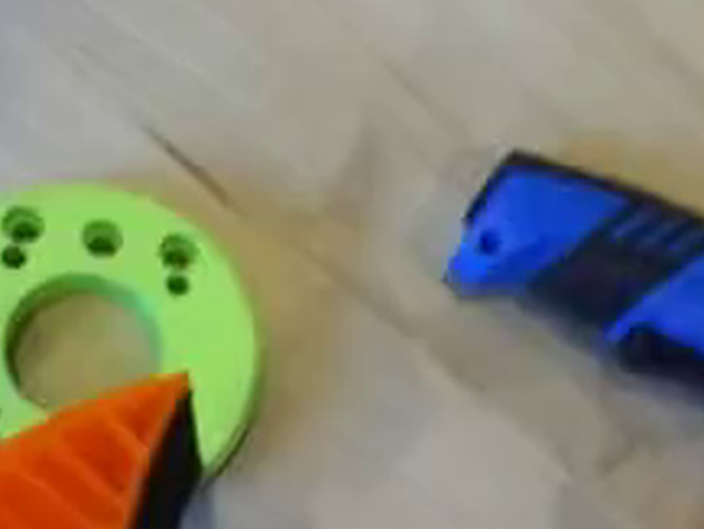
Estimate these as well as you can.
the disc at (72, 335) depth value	0.316 meters.
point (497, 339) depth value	0.347 meters.
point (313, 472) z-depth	0.323 meters.
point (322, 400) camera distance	0.330 meters.
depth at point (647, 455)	0.348 meters.
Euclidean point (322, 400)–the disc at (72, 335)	0.069 meters.
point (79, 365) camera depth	0.314 meters.
